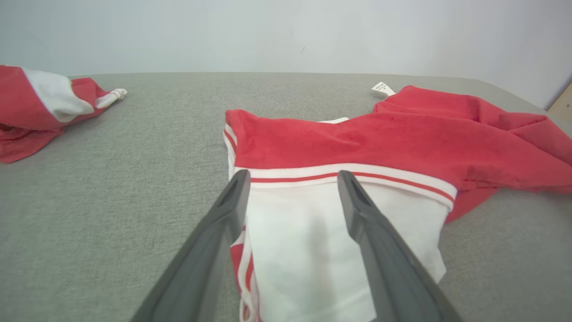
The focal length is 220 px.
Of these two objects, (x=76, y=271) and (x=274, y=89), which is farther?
(x=274, y=89)

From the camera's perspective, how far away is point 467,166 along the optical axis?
0.568 ft

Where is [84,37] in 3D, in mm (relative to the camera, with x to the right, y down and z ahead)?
(-431, -265, 446)

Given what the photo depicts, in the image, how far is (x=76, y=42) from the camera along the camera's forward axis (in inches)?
17.56

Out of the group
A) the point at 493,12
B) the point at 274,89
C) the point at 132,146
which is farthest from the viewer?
the point at 493,12

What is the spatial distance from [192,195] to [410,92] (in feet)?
1.02

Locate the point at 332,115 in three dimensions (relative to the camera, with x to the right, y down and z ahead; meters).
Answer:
(0.059, -0.057, 0.276)

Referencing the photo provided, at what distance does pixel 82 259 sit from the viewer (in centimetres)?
12.9

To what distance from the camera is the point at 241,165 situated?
6.50 inches

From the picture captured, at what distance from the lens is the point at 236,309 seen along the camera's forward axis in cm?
12.0

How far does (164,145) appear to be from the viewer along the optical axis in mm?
206

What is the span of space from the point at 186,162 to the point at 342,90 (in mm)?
261

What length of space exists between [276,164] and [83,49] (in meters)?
0.58

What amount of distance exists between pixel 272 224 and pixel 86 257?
0.12 m

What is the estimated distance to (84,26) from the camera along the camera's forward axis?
43.6 cm

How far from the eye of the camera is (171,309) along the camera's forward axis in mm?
52

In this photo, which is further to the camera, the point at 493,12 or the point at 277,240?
the point at 493,12

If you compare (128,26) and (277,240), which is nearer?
(277,240)

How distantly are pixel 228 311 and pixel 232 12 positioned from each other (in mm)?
566

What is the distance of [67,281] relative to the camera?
0.391ft

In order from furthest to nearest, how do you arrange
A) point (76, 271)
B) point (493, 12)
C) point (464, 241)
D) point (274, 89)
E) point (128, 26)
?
point (493, 12) > point (128, 26) > point (274, 89) > point (464, 241) > point (76, 271)

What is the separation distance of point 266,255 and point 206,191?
0.08 metres

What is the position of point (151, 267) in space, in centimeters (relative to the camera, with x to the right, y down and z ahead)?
(-8.4, 6.7, 13.0)
